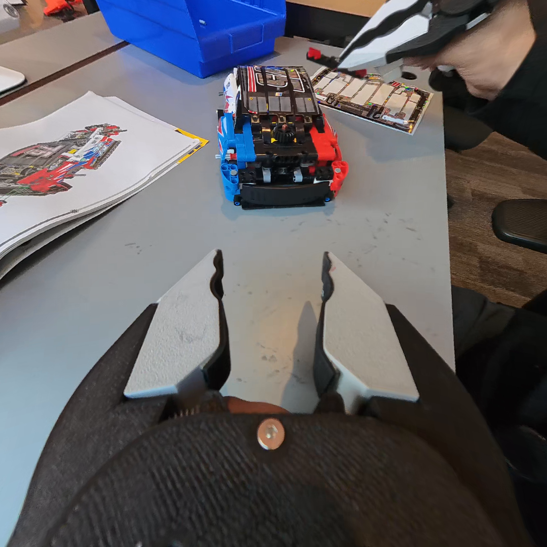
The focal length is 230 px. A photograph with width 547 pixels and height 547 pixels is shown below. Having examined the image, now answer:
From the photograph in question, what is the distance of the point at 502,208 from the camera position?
301 mm

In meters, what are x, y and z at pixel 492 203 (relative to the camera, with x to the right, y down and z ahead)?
(1.232, -0.393, 1.290)

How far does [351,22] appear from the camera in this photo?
472mm

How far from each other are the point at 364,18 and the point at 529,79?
378mm

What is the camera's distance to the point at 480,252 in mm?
1113

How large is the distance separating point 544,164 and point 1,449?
2.514 metres

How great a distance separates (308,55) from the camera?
296mm

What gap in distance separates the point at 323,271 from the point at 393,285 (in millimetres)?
111

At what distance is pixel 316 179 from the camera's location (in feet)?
0.724

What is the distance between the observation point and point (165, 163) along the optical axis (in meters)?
0.264

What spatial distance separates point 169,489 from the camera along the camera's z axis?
0.042 m

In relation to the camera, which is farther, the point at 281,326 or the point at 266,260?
the point at 266,260

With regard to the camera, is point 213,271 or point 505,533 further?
point 213,271

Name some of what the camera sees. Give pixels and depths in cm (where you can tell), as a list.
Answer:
- blue bin (207, 32)
- lego car (279, 139): 21.2 cm
- holographic sticker sheet (376, 97): 37.7 cm
- open instruction booklet (89, 165): 25.2 cm

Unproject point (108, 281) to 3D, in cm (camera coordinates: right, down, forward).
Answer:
(-13.5, 0.7, 18.8)

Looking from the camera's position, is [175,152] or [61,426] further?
[175,152]

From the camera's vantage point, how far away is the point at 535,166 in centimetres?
149.4

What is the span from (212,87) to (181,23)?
0.078 m
